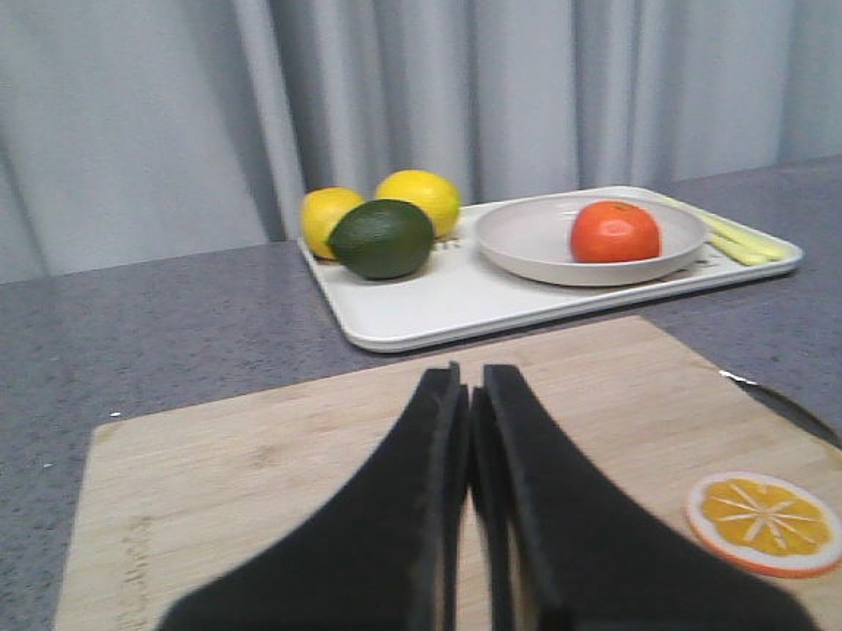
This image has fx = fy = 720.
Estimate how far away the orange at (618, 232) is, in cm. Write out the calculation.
Physical size ~ 6.6 cm
Edges: (571, 232), (659, 232)
Apparent size = 659 - 571 = 88 px
Distance from the camera = focal length * physical size / apparent size = 720 * 6.6 / 88 = 54.0 cm
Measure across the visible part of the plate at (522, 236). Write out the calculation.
Physical size ~ 19.1 cm
Edges: (478, 240), (705, 240)
Apparent size = 705 - 478 = 227 px
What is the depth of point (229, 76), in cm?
65.9
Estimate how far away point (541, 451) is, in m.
0.09
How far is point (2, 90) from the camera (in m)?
0.58
